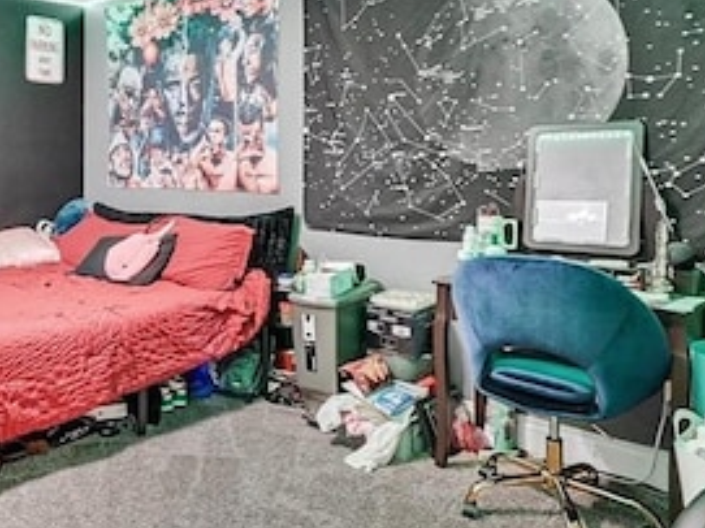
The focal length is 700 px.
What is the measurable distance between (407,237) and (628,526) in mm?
1372

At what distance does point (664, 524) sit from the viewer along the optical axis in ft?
8.38

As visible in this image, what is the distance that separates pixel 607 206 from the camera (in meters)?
2.86

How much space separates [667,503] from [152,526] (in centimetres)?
159

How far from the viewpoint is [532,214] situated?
2981 millimetres

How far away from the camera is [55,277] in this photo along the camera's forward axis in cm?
349

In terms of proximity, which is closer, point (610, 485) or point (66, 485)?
point (66, 485)

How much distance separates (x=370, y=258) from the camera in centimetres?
359

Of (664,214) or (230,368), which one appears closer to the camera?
(664,214)

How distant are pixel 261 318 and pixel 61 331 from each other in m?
1.17

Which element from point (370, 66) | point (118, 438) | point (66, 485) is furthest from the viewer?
point (370, 66)

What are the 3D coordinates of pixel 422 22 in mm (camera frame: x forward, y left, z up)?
(3200, -285, 1087)

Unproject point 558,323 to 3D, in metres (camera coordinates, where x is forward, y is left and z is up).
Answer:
(2.32, -0.56, -0.16)

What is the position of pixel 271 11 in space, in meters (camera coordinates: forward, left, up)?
(3.65, 0.44, 1.36)

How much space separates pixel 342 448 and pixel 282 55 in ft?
6.51

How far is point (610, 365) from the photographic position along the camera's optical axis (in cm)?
233

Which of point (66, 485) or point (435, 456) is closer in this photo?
point (66, 485)

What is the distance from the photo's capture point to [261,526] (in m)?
2.32

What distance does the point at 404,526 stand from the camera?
8.00 feet

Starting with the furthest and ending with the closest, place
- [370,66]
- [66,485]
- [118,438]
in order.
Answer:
[370,66] > [118,438] > [66,485]

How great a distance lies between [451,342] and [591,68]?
1260 millimetres

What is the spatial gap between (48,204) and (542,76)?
10.6 feet

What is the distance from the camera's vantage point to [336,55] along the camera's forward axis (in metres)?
3.45
